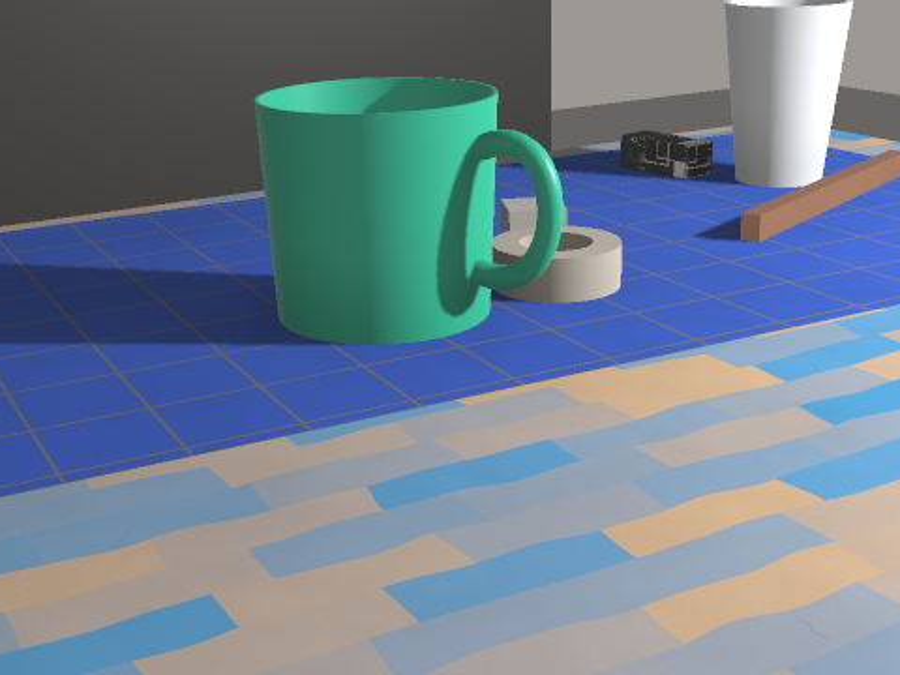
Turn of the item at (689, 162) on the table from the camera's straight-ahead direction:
39 degrees
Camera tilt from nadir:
71 degrees
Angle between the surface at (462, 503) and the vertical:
90 degrees
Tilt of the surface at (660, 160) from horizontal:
90 degrees
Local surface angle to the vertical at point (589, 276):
0 degrees
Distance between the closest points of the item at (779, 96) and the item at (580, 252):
19 centimetres
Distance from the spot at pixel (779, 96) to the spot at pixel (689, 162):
7 centimetres
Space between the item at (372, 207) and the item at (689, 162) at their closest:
25 centimetres
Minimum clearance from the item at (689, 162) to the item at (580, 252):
20 centimetres
